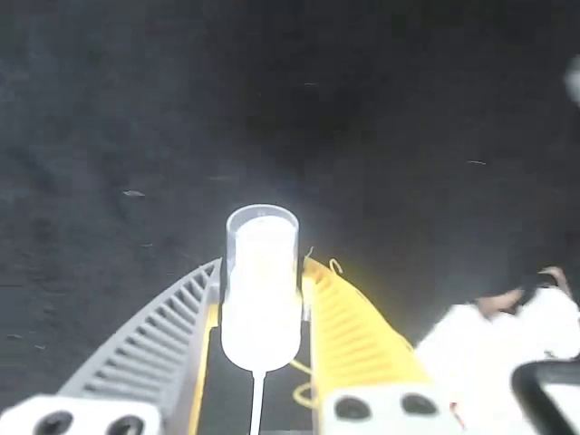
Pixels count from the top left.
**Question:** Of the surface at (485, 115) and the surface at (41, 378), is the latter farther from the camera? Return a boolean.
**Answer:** true

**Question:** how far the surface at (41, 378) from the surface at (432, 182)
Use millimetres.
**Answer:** 211 mm

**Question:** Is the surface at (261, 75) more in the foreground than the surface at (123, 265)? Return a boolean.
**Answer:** true

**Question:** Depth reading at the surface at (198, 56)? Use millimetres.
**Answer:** 137 mm

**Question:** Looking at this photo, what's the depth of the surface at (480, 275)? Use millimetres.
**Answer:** 221 mm

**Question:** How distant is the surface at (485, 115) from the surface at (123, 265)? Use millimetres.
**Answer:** 163 mm

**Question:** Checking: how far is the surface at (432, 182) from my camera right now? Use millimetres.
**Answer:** 183 mm

